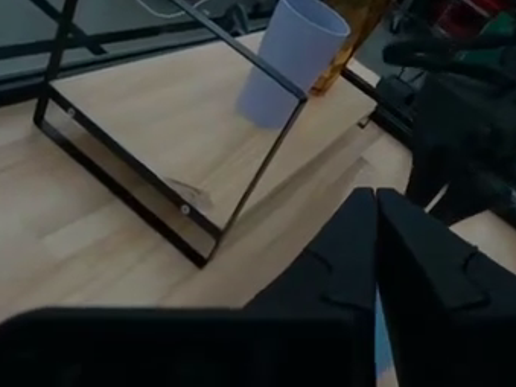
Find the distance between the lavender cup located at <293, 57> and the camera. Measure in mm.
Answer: Approximately 478 mm.
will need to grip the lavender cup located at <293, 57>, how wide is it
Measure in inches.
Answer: Approximately 2.7 in.
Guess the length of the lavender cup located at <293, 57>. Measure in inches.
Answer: Approximately 5.7 in.
